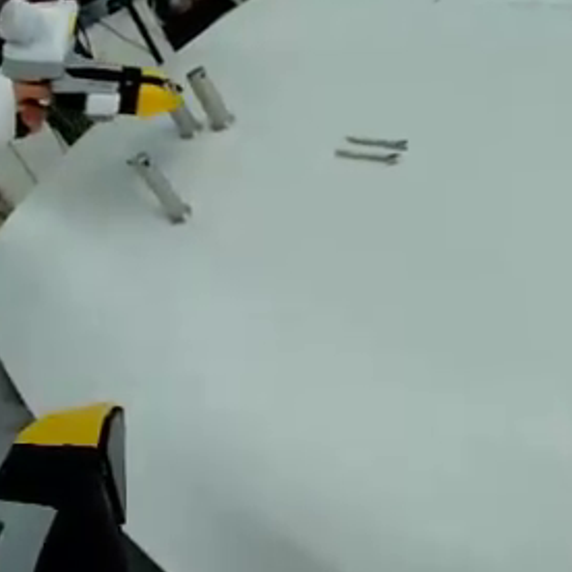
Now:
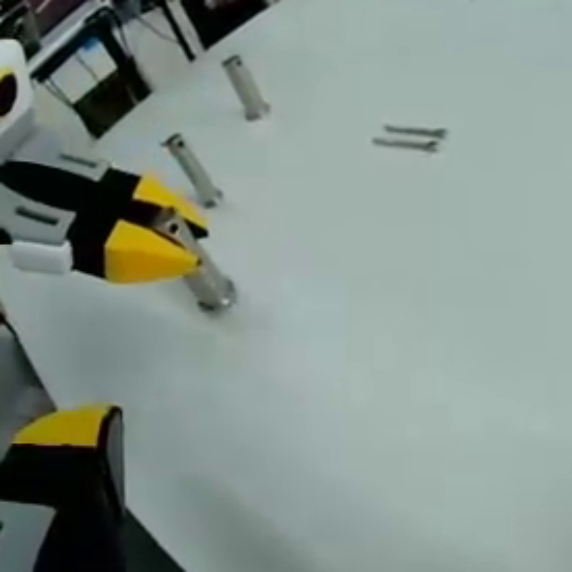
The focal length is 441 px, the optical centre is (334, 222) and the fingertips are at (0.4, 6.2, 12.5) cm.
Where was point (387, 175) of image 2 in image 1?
[352, 186]
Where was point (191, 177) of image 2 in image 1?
[158, 193]
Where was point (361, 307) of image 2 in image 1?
[330, 321]
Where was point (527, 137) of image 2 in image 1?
[490, 146]
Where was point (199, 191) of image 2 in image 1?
[167, 208]
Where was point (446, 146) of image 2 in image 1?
[408, 158]
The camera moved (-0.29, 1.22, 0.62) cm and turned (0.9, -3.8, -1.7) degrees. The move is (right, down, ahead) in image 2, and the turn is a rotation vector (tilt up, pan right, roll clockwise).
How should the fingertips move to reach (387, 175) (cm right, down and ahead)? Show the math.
Same point in image 1: (352, 186)
Lens distortion: small
With the camera's turn undone = (352, 186) rotated by (-0.9, 3.8, 1.7) degrees = (382, 194)
Disparity in y = 194 - 175 = 19 px
Pixels from centre = 194 - 222 = -28 px
Depth = (focal length * move down - pixels from centre * move ahead) / disparity = (441 * 1.22 - (-28) * 0.62) / 19 = (538.02 - (-17.36)) / 19 = 555.38 / 19 = 29.2 cm
Right of the camera = (x - centre x) * depth / focal length = (387 - 334) * 29.2 / 441 = 3.5 cm
Down from the camera = (y - centre y) * depth / focal length = (175 - 222) * 29.2 / 441 = -3.1 cm
Offset = (right, down, depth) - fingertips = (3.5, -3.1, 29.2) - (0.4, 6.2, 12.5) = (3.1, -9.3, 16.7) cm
Between the fingers? no
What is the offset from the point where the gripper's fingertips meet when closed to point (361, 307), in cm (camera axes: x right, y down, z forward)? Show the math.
Same point in image 1: (330, 321)
Lens distortion: small
With the camera's turn undone = (330, 321) rotated by (-0.9, 3.8, 1.7) degrees = (356, 329)
Disparity in y = 329 - 307 = 22 px
Pixels from centre = 329 - 222 = 107 px
Depth = (focal length * move down - pixels from centre * move ahead) / disparity = (441 * 1.22 - 107 * 0.62) / 22 = (538.02 - 66.34) / 22 = 471.68 / 22 = 21.4 cm
Right of the camera = (x - centre x) * depth / focal length = (361 - 334) * 21.4 / 441 = 1.3 cm
Down from the camera = (y - centre y) * depth / focal length = (307 - 222) * 21.4 / 441 = 4.1 cm
Offset = (right, down, depth) - fingertips = (1.3, 4.1, 21.4) - (0.4, 6.2, 12.5) = (0.9, -2.1, 8.9) cm
Between the fingers? no
